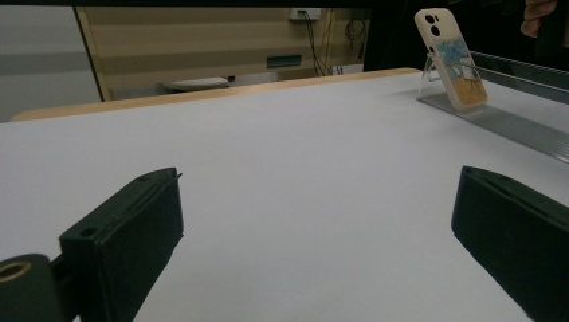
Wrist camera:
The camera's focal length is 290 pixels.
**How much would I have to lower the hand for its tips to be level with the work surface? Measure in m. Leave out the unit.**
0.093

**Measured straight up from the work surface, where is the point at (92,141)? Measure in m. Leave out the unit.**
0.000

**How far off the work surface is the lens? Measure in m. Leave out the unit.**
0.159

